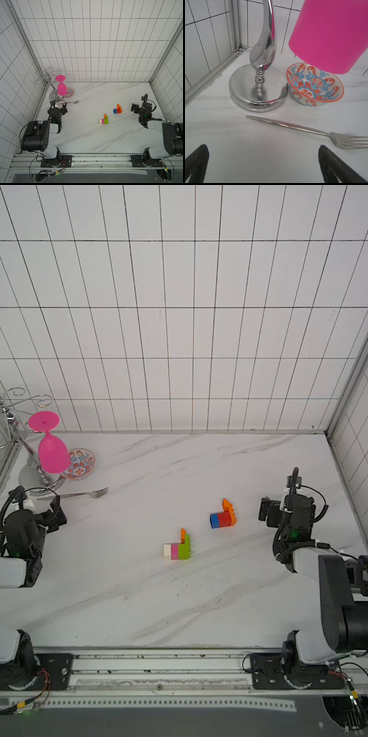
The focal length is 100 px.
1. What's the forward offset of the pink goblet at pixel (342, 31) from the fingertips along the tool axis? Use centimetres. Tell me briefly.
4.8 centimeters ahead.
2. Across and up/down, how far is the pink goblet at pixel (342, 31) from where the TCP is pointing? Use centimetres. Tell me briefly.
7.4 centimeters to the right and 9.2 centimeters up.
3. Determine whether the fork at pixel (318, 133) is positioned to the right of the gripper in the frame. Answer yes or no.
yes
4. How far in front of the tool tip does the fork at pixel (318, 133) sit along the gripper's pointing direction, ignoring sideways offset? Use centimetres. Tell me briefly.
7.8 centimeters ahead.
